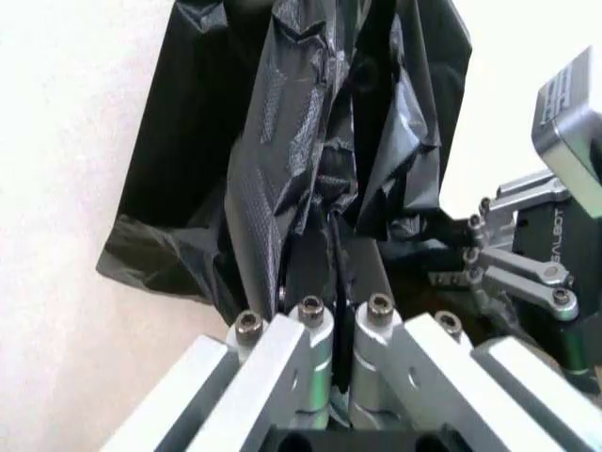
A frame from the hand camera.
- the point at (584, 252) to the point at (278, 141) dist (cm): 16.4
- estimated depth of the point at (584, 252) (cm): 15.8
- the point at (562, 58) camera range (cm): 49.4
